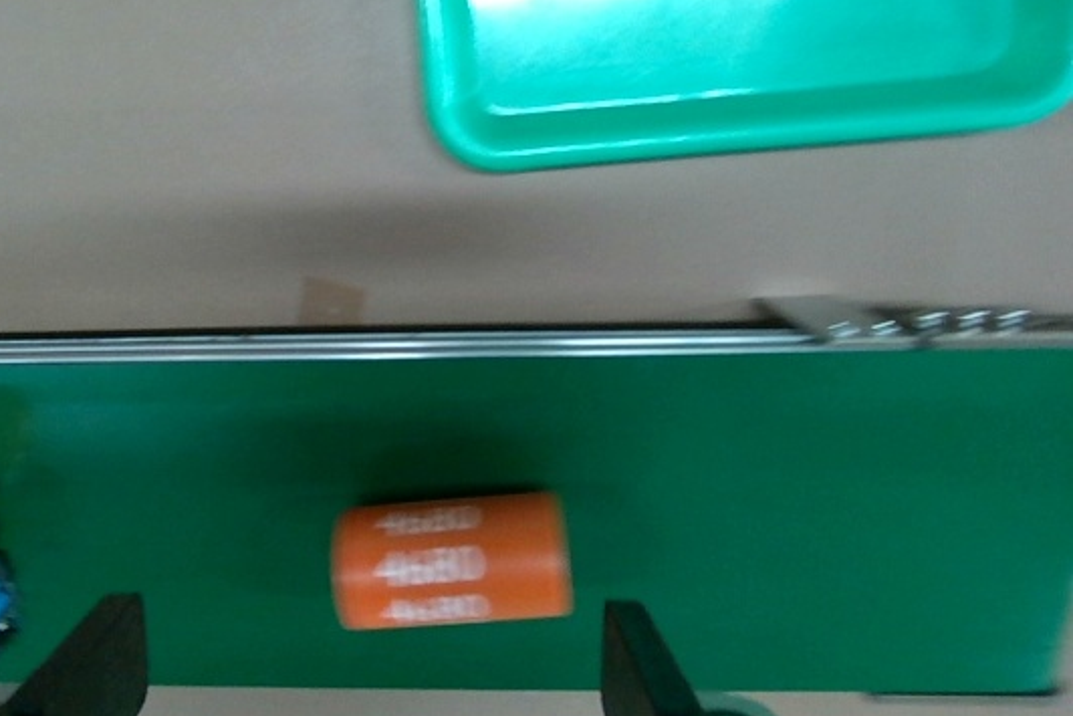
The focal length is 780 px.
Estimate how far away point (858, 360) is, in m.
0.28
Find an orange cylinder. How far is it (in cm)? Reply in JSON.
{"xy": [452, 559], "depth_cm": 27.8}
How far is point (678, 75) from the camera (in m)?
0.32
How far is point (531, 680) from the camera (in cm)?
32.6
